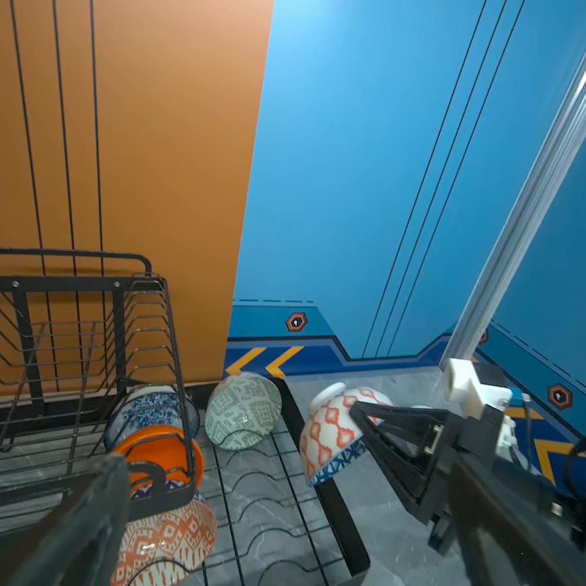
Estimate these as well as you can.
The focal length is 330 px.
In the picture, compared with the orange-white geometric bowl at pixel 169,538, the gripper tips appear higher.
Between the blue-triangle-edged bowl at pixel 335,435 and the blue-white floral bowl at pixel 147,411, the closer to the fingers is the blue-triangle-edged bowl.
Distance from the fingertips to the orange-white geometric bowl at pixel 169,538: 37.6 cm.
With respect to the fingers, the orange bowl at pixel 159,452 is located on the left.
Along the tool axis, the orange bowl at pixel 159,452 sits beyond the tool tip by 20.2 cm.
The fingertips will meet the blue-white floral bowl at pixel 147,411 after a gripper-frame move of 17.6 cm left, 22.7 cm down and 24.5 cm forward.
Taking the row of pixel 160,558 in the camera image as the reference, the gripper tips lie above it.
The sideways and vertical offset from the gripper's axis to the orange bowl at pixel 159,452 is 15.0 cm left and 24.5 cm down.
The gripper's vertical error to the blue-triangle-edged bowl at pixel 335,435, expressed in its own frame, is 14.5 cm down.
